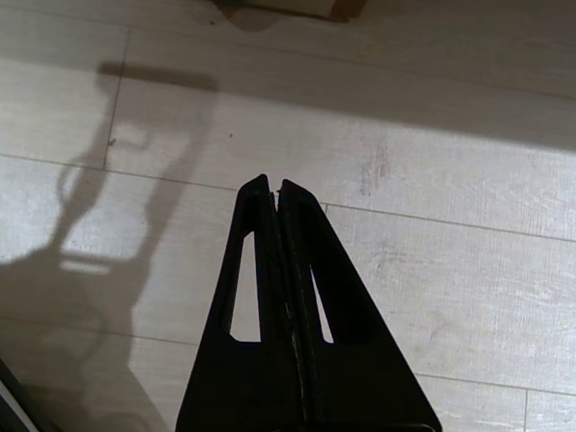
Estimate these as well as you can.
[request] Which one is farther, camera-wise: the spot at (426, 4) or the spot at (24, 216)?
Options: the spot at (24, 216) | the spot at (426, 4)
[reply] the spot at (426, 4)
